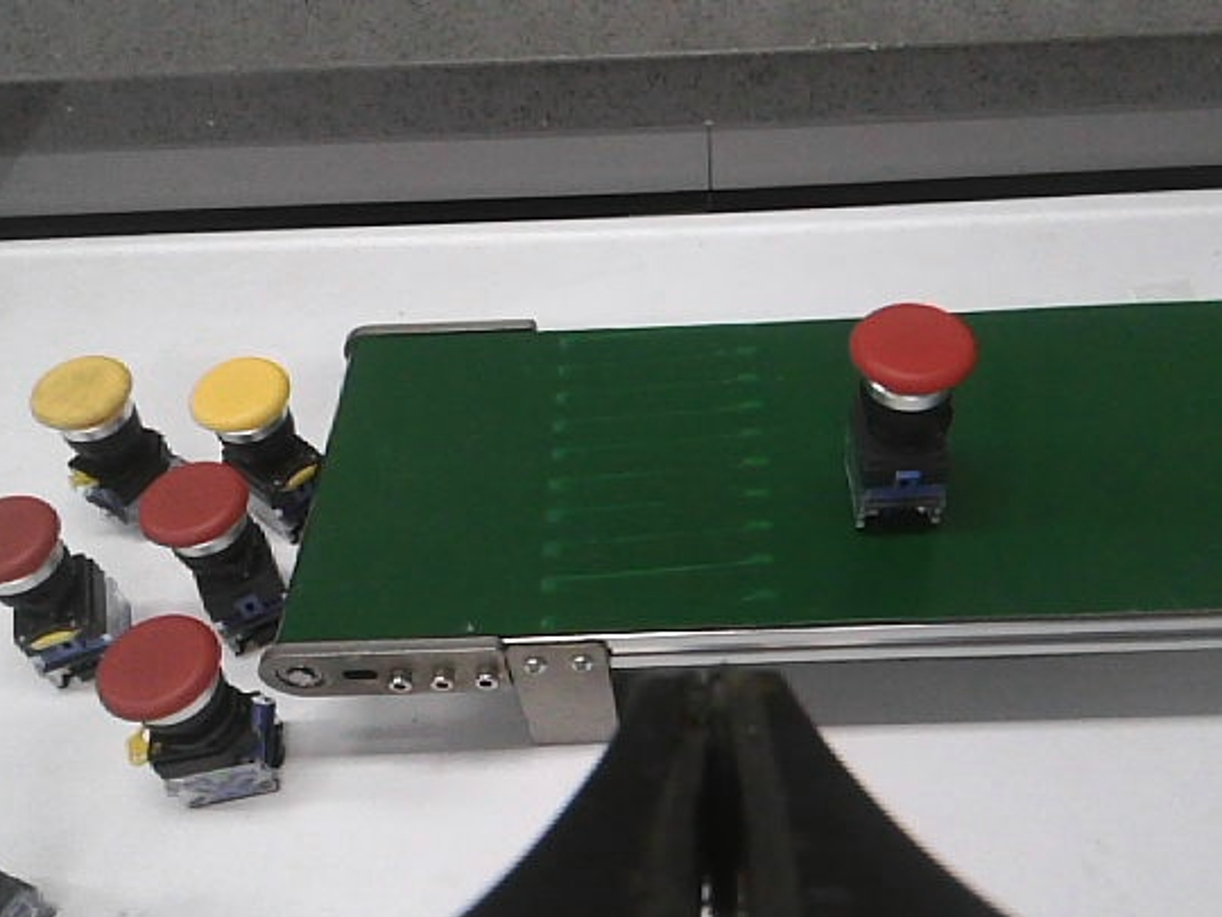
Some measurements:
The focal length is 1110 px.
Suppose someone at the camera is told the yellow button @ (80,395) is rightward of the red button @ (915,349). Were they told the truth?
No.
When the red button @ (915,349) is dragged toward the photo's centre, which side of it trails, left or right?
Right.
